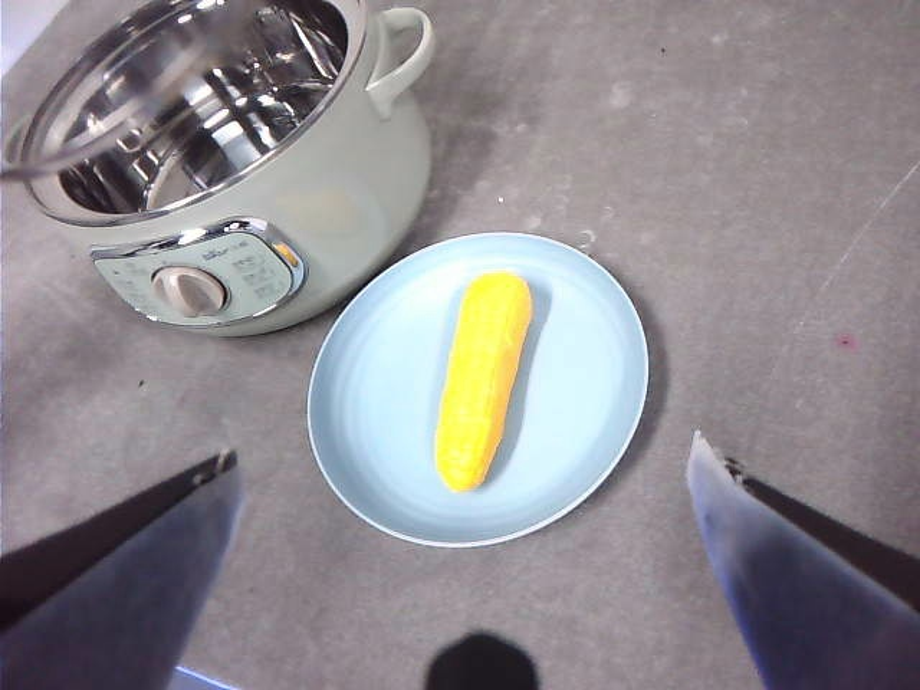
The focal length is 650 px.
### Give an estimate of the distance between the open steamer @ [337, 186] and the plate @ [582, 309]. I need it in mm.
Just about 161 mm.

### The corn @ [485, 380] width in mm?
Best guess: 37 mm.

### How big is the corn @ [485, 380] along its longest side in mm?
Somewhere around 129 mm.

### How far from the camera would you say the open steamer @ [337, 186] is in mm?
Its depth is about 372 mm.

